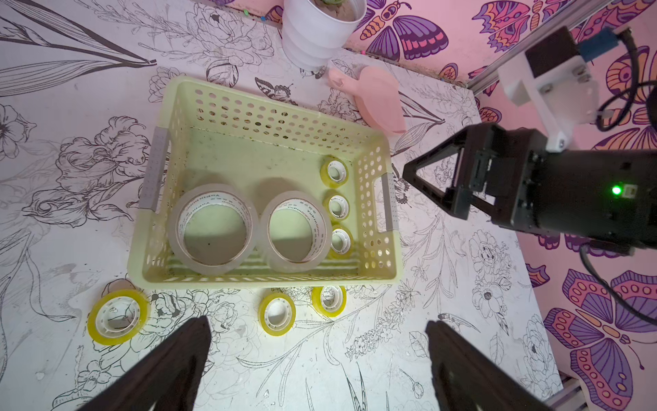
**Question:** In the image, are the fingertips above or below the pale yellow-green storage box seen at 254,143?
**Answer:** In the image, the fingertips are below the pale yellow-green storage box seen at 254,143.

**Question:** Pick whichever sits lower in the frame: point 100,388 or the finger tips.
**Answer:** In the frame, point 100,388 appears lower than the finger tips.

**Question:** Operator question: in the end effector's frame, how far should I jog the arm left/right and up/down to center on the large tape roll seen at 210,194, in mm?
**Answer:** Move the gripper 129 mm left and 30 mm down.

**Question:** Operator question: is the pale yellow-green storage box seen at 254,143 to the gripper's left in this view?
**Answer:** yes

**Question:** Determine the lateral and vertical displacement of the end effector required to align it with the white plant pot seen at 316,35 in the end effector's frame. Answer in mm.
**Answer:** The alignment correction needed for the white plant pot seen at 316,35 in gripper coordinates is 3 mm left and 143 mm up.

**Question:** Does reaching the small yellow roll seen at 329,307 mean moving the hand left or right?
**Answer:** right

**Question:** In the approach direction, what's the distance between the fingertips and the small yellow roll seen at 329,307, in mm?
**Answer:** 168 mm forward.

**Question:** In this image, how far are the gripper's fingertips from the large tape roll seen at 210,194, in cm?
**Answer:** That's about 23.0 cm.

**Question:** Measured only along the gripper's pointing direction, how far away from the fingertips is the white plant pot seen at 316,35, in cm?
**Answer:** Approximately 37.2 cm.

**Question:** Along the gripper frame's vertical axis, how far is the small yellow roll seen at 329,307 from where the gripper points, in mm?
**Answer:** Move 187 mm down.

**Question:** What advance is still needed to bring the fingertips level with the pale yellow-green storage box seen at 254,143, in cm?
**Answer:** Around 29.4 cm to go.

